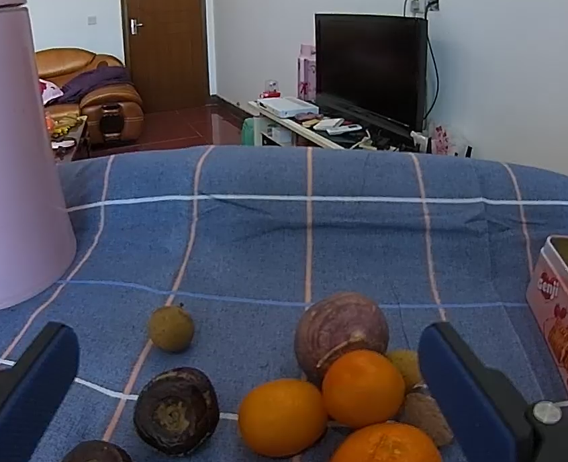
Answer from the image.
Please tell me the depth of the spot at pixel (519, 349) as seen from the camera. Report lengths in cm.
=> Somewhere near 22.3 cm.
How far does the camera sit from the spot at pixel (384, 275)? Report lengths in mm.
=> Looks like 287 mm.
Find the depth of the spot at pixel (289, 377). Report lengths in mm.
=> The camera is 214 mm from the spot at pixel (289, 377).
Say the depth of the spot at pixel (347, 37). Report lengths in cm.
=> 174.0 cm from the camera.
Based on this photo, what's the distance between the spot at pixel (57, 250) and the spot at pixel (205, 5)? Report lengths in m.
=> It's about 4.273 m.
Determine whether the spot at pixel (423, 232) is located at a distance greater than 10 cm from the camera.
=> yes
